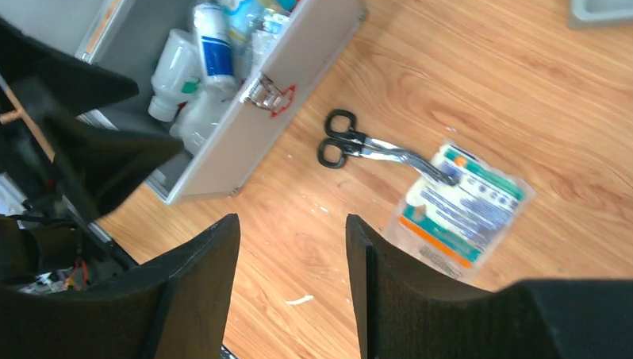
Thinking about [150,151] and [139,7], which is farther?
[139,7]

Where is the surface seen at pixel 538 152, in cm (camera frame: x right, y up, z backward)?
(20.3, 2.4, -31.6)

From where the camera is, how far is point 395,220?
0.352 meters

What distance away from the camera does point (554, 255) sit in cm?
31.4

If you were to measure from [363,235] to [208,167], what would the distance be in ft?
0.717

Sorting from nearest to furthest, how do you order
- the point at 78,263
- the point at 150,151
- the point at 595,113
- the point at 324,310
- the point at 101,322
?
the point at 101,322
the point at 150,151
the point at 595,113
the point at 324,310
the point at 78,263

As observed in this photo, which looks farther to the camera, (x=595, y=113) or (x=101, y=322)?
(x=595, y=113)

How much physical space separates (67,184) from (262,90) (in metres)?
0.150

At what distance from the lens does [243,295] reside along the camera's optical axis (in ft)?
1.317

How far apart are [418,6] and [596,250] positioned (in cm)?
27.8

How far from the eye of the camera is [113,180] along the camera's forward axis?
8.45 inches

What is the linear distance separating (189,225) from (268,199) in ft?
0.374

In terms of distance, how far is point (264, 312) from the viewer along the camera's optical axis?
1.292ft

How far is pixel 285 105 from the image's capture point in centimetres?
33.6

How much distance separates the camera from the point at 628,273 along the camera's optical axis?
0.299m

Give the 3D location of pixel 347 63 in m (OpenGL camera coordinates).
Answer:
(0.033, 0.123, -0.364)

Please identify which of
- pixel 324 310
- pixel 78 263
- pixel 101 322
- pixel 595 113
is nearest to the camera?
pixel 101 322

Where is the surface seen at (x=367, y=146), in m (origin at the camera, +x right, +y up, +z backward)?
(0.052, 0.034, -0.354)

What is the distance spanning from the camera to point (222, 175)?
334mm

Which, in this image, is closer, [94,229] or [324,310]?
[324,310]

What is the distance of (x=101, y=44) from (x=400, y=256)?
1.122 ft

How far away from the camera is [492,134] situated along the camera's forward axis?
1.071 ft

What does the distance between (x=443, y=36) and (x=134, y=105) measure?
339 mm
